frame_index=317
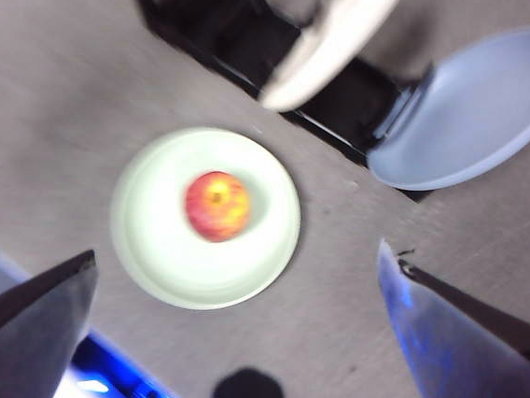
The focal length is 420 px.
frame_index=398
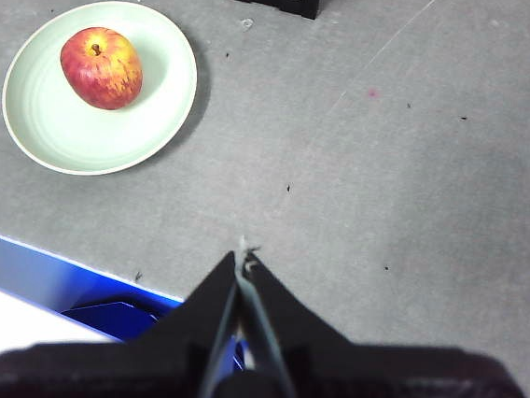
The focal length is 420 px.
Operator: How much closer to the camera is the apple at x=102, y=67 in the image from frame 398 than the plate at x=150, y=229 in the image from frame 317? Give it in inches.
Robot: 3.5in.
